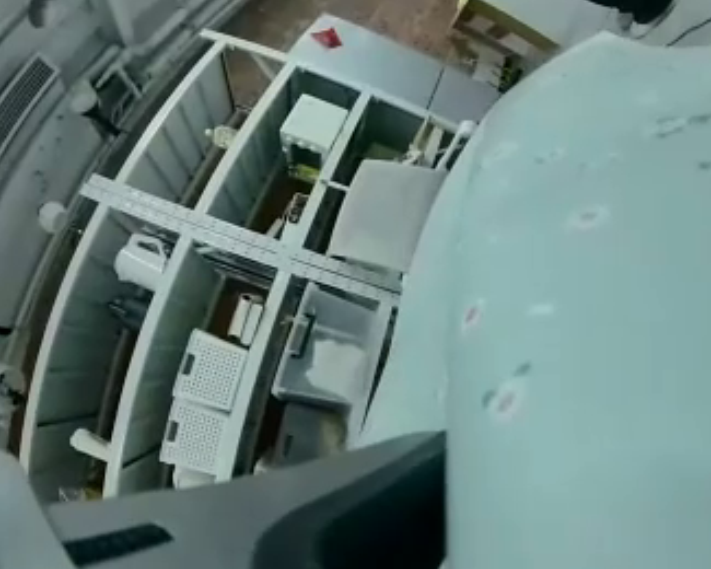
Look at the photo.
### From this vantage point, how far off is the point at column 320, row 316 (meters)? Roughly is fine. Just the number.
1.3

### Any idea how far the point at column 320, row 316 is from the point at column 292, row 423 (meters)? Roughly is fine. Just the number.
0.4

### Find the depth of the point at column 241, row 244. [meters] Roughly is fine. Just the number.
1.3

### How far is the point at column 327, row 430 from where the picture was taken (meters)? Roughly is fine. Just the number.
1.2

